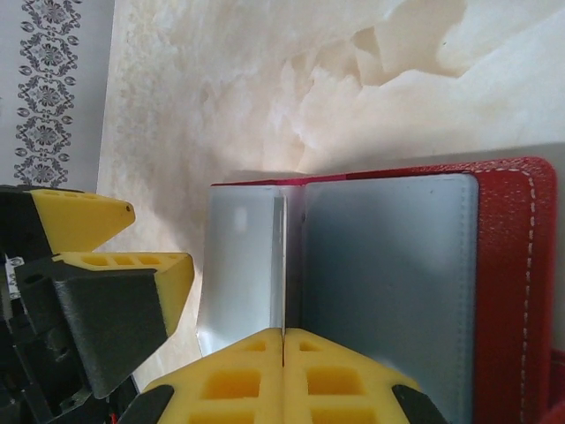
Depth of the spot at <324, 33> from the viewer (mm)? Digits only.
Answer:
137
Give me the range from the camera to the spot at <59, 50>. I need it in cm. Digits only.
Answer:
51.7
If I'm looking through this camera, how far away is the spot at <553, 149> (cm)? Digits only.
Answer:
7.6
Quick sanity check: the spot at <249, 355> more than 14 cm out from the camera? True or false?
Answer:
false
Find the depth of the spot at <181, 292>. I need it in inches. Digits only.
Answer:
6.6
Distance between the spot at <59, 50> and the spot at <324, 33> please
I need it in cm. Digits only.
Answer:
54.8
